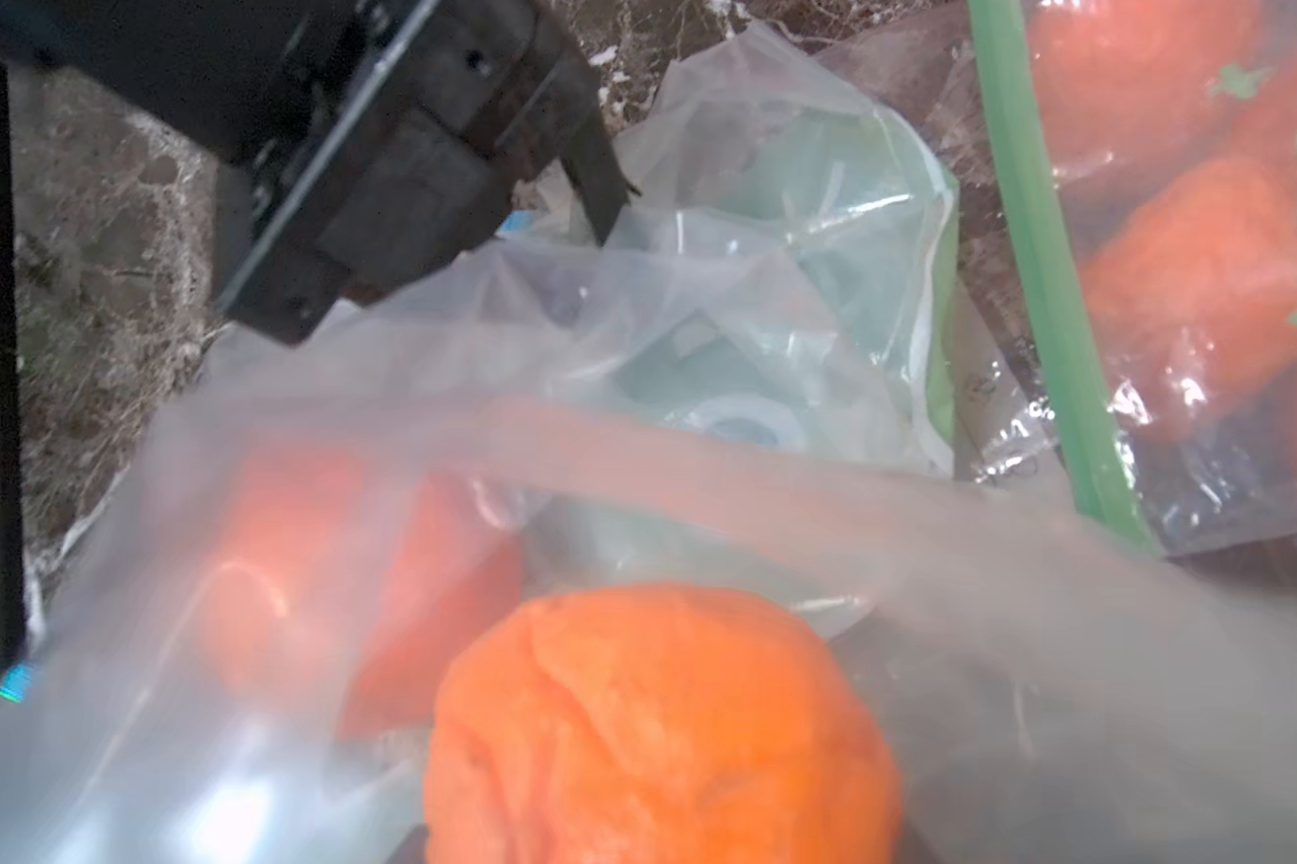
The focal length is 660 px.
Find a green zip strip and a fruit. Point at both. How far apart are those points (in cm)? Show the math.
Green zip strip: at (1041, 239), depth ≈ 16.3 cm
Fruit: at (1198, 283), depth ≈ 15.0 cm
Offset across the image ≈ 3.2 cm
Depth offset = 16.3 - 15.0 = 1.3 cm
Total distance = sqrt(offset across the image^2 + depth offset^2) = sqrt(3.2^2 + 1.3^2) = 3.5 cm
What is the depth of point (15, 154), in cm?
28.9
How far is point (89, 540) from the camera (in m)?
0.22
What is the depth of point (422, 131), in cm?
9.6
